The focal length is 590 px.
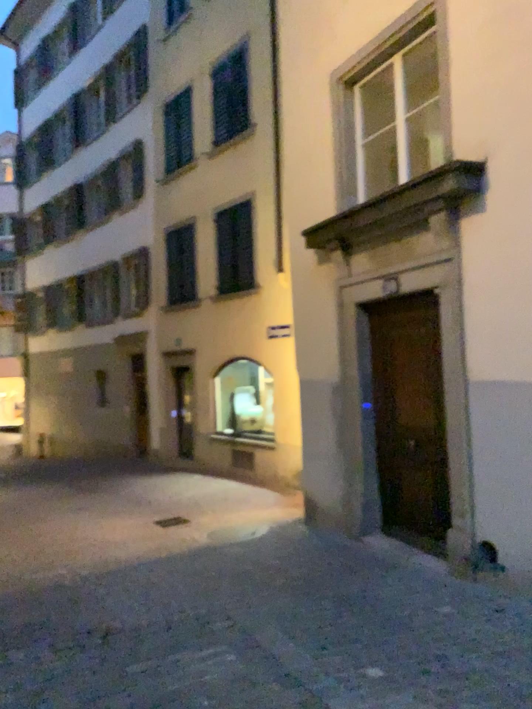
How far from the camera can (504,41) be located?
13.5 feet

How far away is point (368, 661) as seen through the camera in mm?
3213

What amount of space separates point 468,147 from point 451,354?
1586 mm

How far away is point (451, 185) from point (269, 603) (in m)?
3.29

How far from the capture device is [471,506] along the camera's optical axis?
4.54 metres

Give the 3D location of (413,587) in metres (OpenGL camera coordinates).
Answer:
(1.08, -1.75, -4.32)

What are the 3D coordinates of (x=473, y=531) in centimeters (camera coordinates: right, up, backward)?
(158, -140, -450)

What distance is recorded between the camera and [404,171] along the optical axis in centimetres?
497

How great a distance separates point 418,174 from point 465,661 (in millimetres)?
3575

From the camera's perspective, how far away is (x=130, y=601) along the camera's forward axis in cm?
443

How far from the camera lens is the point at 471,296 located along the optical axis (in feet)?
14.6

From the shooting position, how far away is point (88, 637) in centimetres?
381

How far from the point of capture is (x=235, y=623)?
3885mm

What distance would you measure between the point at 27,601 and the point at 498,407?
3818 mm

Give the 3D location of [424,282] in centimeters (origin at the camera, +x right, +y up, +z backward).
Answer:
(133, 54, -496)

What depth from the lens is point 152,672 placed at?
3.26 metres
